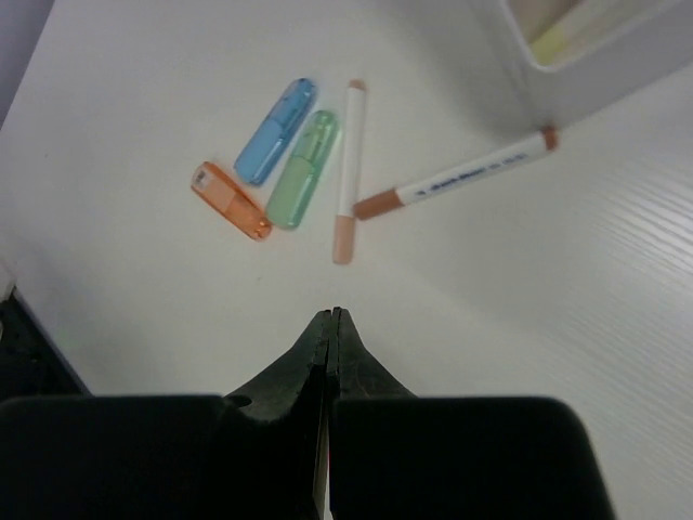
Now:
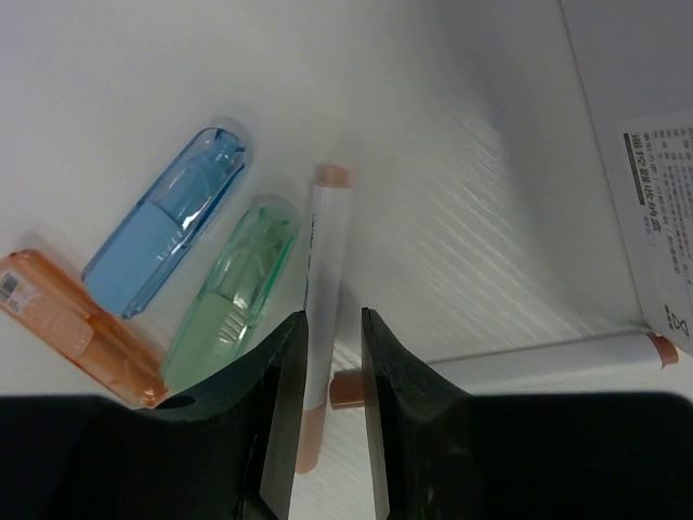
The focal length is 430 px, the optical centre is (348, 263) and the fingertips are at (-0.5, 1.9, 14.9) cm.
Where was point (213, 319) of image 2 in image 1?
[295, 172]
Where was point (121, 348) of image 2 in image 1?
[247, 203]
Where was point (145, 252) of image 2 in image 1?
[266, 145]
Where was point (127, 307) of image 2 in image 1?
[253, 176]
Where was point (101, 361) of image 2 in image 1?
[237, 212]
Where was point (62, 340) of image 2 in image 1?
[219, 202]
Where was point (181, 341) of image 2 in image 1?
[275, 190]
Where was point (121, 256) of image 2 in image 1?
[254, 148]
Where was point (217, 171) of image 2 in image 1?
[300, 97]
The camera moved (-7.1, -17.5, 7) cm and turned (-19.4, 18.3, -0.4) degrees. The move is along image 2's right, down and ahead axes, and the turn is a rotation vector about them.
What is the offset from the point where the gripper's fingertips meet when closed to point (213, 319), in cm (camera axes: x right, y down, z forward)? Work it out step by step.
Match in image 1: (295, 172)
Lens distortion: small
With the camera's turn undone = (295, 172) rotated by (19.4, -18.3, 0.4) degrees = (123, -22)
Disparity in y = -22 − 319 = -341 px
Pixels from centre = -22 − 263 = -285 px
Depth = (focal length × move down − pixels from centre × move ahead) ÷ disparity = (430 × (-17.5) − (-285) × 7) ÷ (-341) = (-7525 − (-1995)) ÷ (-341) = -5530 ÷ (-341) = 16.2 cm
Right of the camera = (x − centre x) × depth ÷ focal length = (213 − 348) × 16.2 ÷ 430 = -5.1 cm
Down from the camera = (y − centre y) × depth ÷ focal length = (319 − 263) × 16.2 ÷ 430 = 2.1 cm
Offset = (right, down, depth) − fingertips = (-5.1, 2.1, 16.2) − (-0.5, 1.9, 14.9) = (-4.6, 0.2, 1.3) cm
Between the fingers? maybe
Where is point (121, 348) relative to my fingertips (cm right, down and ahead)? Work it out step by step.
Match in image 1: (247, 203)
Lens distortion: small
With the camera's turn undone = (247, 203) rotated by (19.4, -18.3, 0.4) degrees = (59, 14)
Disparity in y = 14 − 348 = -334 px
Pixels from centre = 14 − 263 = -249 px
Depth = (focal length × move down − pixels from centre × move ahead) ÷ disparity = (430 × (-17.5) − (-249) × 7) ÷ (-334) = (-7525 − (-1743)) ÷ (-334) = -5782 ÷ (-334) = 17.3 cm
Right of the camera = (x − centre x) × depth ÷ focal length = (121 − 348) × 17.3 ÷ 430 = -9.1 cm
Down from the camera = (y − centre y) × depth ÷ focal length = (348 − 263) × 17.3 ÷ 430 = 3.4 cm
Offset = (right, down, depth) − fingertips = (-9.1, 3.4, 17.3) − (-0.5, 1.9, 14.9) = (-8.6, 1.5, 2.4) cm
Between the fingers? no
